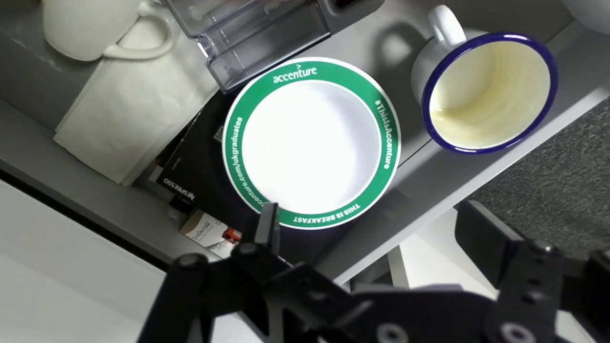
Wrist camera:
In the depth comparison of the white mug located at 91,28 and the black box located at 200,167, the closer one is the white mug.
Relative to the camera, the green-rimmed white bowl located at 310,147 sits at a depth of 31.8 cm.
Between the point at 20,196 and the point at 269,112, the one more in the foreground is the point at 20,196.
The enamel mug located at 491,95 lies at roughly 30.1 cm from the camera.
